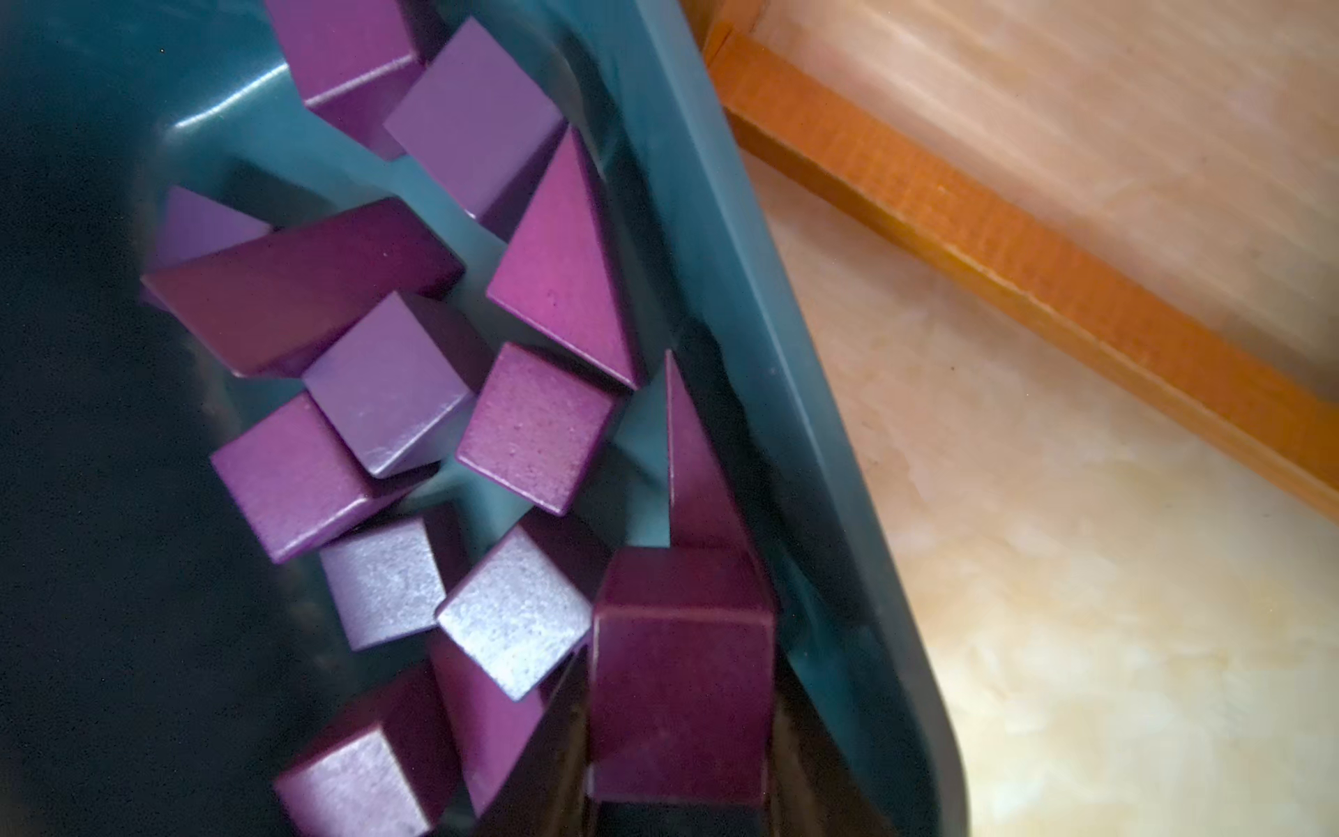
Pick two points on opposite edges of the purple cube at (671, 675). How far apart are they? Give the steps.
Actual span ≈ 2.9 cm
Edge pixels: (590, 672), (772, 679)
Span in pixels = √((772 − 590)² + (679 − 672)²) = 182 px
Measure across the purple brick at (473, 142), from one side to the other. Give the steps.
Actual span ≈ 3.0 cm
Edge pixels: (436, 180), (534, 82)
Span in pixels = √((534 − 436)² + (180 − 82)²) = 139 px
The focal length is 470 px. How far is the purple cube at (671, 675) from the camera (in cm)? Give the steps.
Distance from the camera = focal length × actual span / span in pixels = 470 × 2.9 / 182 = 7.5 cm
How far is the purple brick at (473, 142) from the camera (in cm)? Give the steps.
Distance from the camera = focal length × actual span / span in pixels = 470 × 3.0 / 139 = 10.1 cm
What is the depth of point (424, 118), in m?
0.11
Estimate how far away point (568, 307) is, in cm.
10.7
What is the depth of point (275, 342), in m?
0.10
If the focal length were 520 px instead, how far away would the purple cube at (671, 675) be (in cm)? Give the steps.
Distance from the camera = focal length × actual span / span in pixels = 520 × 2.9 / 182 = 8.3 cm
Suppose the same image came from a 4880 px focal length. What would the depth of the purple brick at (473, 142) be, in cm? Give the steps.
Distance from the camera = focal length × actual span / span in pixels = 4880 × 3.0 / 139 = 105.3 cm
